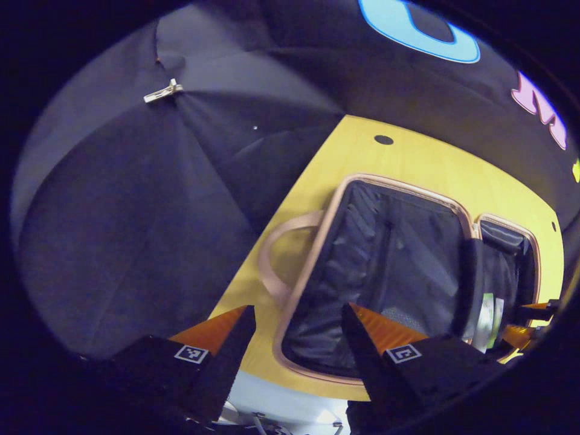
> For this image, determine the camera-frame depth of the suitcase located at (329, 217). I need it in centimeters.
25.4 centimeters
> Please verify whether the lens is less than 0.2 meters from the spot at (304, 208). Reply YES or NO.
NO
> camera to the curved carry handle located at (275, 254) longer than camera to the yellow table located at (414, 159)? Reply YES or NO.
NO
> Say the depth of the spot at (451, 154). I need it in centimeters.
39.8 centimeters
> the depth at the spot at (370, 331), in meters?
0.086 meters
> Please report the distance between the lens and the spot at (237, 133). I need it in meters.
0.548 meters
